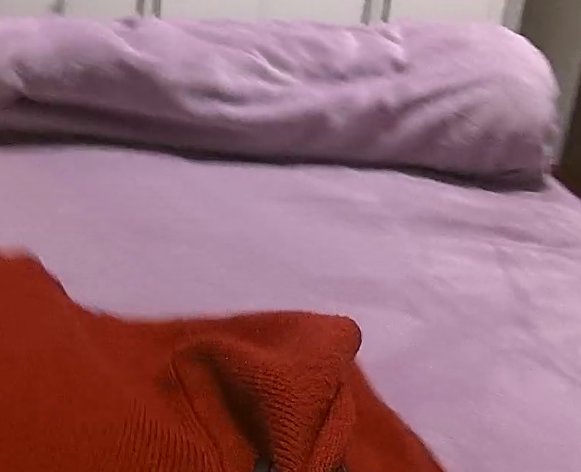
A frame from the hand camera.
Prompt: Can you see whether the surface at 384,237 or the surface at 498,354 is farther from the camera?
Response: surface at 384,237

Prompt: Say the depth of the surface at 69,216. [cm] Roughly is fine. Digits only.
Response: 45

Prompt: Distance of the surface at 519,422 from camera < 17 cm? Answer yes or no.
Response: no

